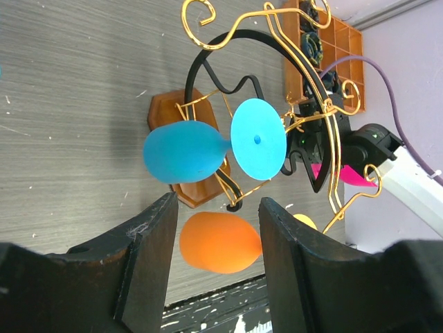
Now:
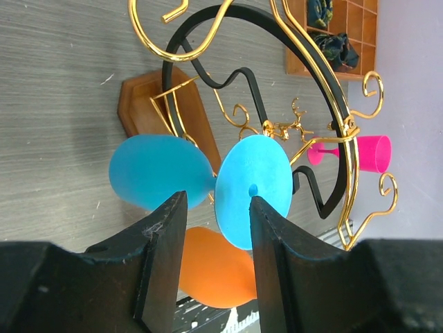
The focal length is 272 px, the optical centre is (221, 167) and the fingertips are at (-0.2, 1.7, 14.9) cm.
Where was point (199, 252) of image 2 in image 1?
[205, 232]
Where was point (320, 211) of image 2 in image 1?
[314, 185]
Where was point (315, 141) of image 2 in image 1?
[305, 120]
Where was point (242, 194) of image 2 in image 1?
[248, 140]
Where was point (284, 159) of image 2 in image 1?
[278, 120]
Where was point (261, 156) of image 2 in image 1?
[261, 115]
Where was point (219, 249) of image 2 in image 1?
[226, 225]
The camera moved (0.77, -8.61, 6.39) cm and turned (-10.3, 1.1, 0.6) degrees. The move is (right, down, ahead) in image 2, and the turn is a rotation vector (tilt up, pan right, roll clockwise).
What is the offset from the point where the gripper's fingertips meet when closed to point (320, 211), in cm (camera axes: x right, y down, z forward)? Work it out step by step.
Same point in image 1: (314, 185)
Lens distortion: small
Corrected for the turn = (314, 185) rotated by (10.3, -1.1, -0.6) degrees = (309, 135)
Shift in y = 135 - 211 = -76 px
Pixels from centre = 135 - 167 = -32 px
Depth = (focal length × move down - pixels from centre × move ahead) / shift = (272 × (-8.61) - (-32) × 6.39) / (-76) = (-2341.92 - (-204.48)) / (-76) = -2137.44 / (-76) = 28.1 cm
Right of the camera = (x - centre x) × depth / focal length = (320 - 221) × 28.1 / 272 = 10.2 cm
Down from the camera = (y - centre y) × depth / focal length = (211 - 167) × 28.1 / 272 = 4.5 cm
From the fingertips = (right, down, depth) - fingertips = (10.2, 4.5, 28.1) - (-0.2, 1.7, 14.9) = (10.4, 2.8, 13.2) cm
Between the fingers? no
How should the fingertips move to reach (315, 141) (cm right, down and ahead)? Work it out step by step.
Same point in image 1: (305, 120)
Lens distortion: small
Corrected for the turn = (305, 120) rotated by (10.3, -1.1, -0.6) degrees = (303, 67)
Shift in y = 67 - 141 = -74 px
Pixels from centre = 67 - 167 = -100 px
Depth = (focal length × move down - pixels from centre × move ahead) / shift = (272 × (-8.61) - (-100) × 6.39) / (-74) = (-2341.92 - (-639)) / (-74) = -1702.92 / (-74) = 23.0 cm
Right of the camera = (x - centre x) × depth / focal length = (315 - 221) × 23.0 / 272 = 7.9 cm
Down from the camera = (y - centre y) × depth / focal length = (141 - 167) × 23.0 / 272 = -2.2 cm
From the fingertips = (right, down, depth) - fingertips = (7.9, -2.2, 23.0) - (-0.2, 1.7, 14.9) = (8.1, -3.9, 8.1) cm
Between the fingers? no
